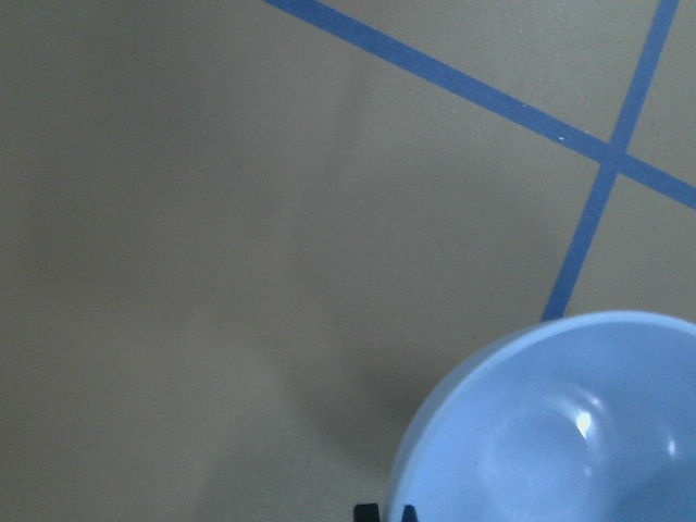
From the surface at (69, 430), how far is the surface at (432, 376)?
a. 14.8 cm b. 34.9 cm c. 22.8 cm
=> a
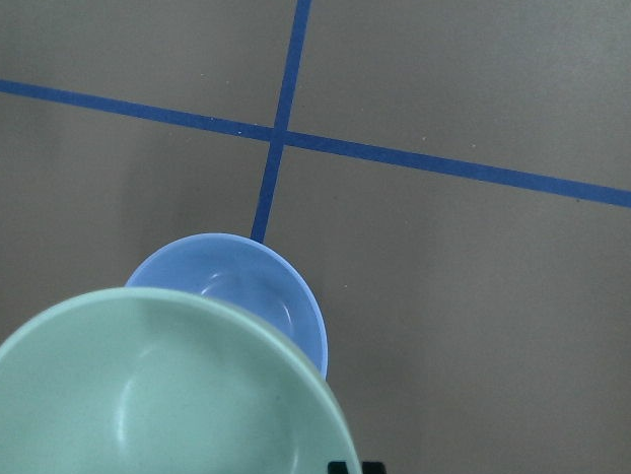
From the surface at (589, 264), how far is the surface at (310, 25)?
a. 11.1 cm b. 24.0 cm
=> b
